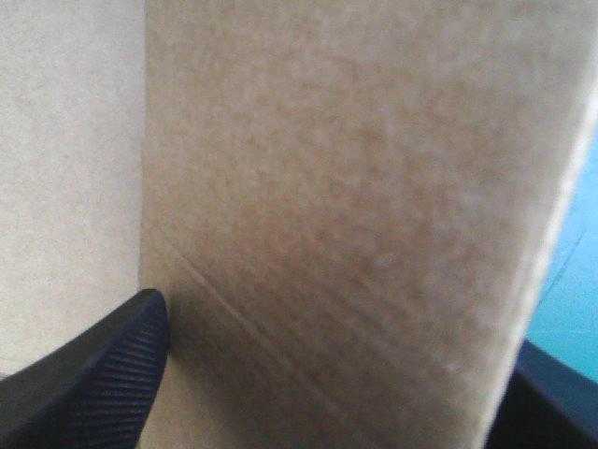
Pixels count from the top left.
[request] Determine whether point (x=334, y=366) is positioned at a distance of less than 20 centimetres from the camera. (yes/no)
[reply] Yes
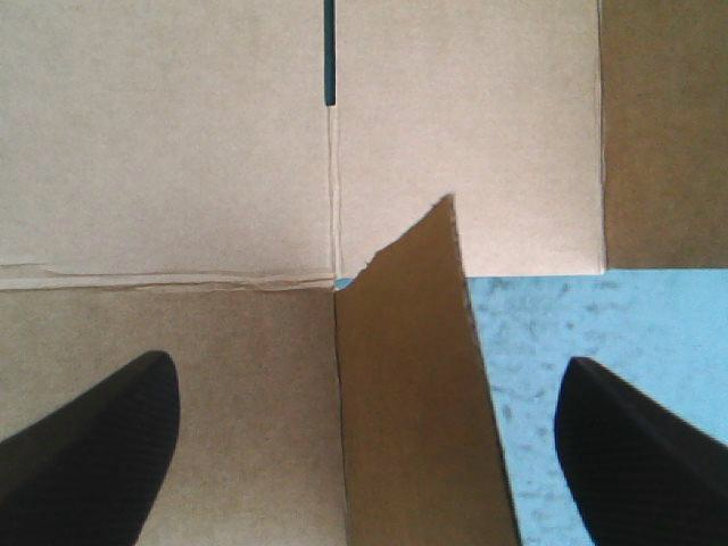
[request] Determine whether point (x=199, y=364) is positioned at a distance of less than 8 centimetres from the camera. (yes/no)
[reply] No
